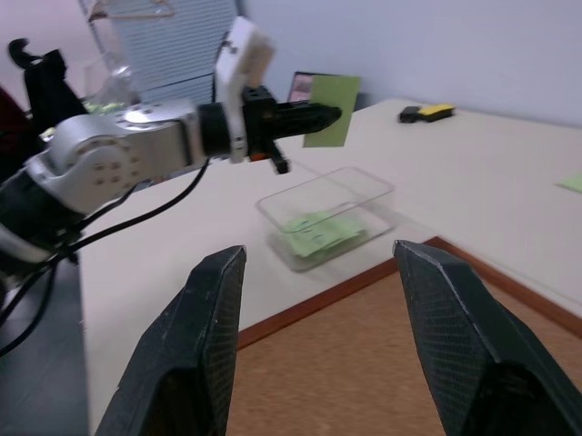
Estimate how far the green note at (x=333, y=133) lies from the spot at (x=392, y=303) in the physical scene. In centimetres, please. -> 17.3
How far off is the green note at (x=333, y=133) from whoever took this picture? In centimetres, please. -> 36.0
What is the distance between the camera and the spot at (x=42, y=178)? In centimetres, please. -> 25.8
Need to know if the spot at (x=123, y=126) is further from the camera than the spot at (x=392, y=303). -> Nope
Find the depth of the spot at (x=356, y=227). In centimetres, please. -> 44.0
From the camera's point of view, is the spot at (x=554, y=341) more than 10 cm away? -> Yep
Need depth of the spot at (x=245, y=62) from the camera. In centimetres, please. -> 28.0
